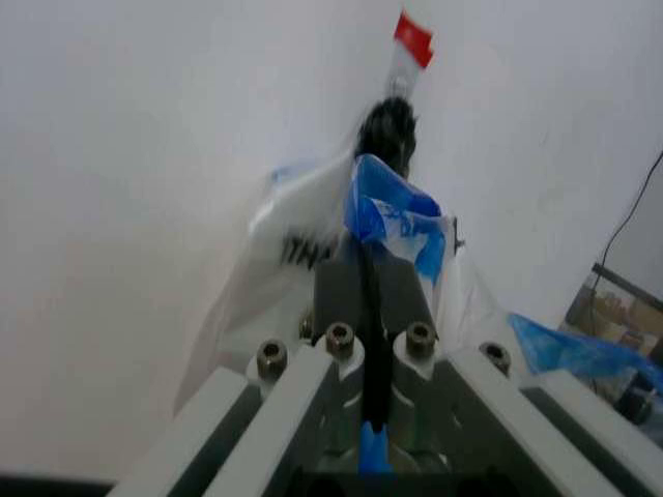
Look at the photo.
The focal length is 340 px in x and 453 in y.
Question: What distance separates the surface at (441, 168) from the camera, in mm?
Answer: 503 mm

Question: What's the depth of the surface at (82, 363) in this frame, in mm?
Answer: 438 mm

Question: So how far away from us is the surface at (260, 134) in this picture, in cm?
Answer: 42.3 cm

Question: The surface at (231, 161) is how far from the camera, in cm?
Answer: 42.2 cm

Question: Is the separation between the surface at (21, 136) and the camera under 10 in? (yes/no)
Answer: no

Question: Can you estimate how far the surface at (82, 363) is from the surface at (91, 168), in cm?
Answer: 19.9 cm

